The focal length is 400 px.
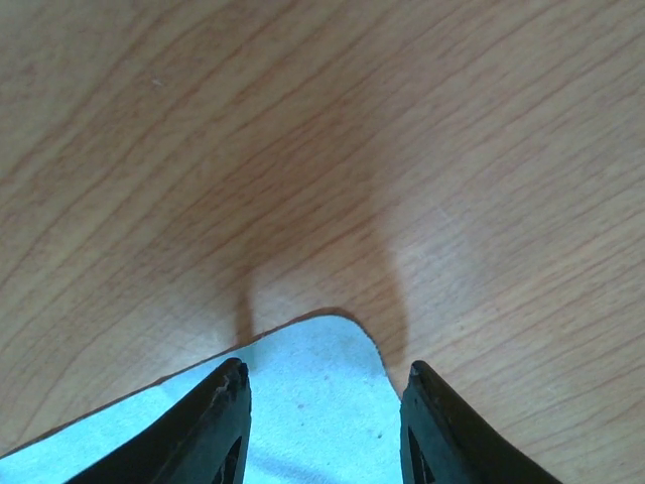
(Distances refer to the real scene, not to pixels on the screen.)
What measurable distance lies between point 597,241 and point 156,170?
101mm

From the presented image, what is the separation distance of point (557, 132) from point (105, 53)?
9.0 cm

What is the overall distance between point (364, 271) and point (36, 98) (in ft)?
0.244

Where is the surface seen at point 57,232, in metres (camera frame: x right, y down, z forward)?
(-0.057, -0.002, 0.084)

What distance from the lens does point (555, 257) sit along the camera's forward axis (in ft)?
0.306

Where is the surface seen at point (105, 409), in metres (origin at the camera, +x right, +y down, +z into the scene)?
(-0.058, 0.045, 0.104)

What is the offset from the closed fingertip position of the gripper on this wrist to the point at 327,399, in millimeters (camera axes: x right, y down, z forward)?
(0, 11, 11)

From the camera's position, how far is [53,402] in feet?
0.335

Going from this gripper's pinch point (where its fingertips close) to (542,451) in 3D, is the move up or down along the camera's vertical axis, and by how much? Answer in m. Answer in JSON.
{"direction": "down", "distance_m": 0.033}

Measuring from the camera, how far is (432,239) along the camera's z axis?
0.090 m

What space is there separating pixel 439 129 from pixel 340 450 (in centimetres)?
9.3

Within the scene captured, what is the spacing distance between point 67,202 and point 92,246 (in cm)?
1.1

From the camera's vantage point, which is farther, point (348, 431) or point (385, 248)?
point (348, 431)

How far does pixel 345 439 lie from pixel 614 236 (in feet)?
0.288

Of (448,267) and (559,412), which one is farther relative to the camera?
(559,412)

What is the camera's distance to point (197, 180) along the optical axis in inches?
3.20

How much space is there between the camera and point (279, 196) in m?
0.084

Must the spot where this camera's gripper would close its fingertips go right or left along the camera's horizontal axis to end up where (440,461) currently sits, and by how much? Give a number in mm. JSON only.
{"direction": "right", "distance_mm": 18}

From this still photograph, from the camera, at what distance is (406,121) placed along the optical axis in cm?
7.9

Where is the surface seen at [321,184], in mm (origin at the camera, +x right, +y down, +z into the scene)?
(0, -12, 83)

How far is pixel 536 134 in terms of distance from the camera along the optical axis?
0.268 ft

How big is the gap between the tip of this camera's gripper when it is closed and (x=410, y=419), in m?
0.021

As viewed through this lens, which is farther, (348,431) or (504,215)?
(348,431)

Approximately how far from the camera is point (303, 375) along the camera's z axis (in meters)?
0.103

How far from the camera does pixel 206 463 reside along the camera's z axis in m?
0.063
